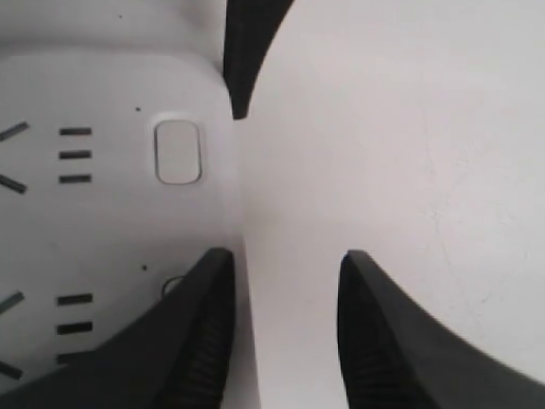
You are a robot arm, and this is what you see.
Measured from the camera, point (363, 350) is 9.5 cm away.
The picture puts point (297, 87) at a depth of 17.6 cm.
The vector from point (117, 23) to point (521, 299) has a length of 16.1 cm.
The real-world distance between point (297, 87) and point (533, 308) is approximately 10.8 cm.
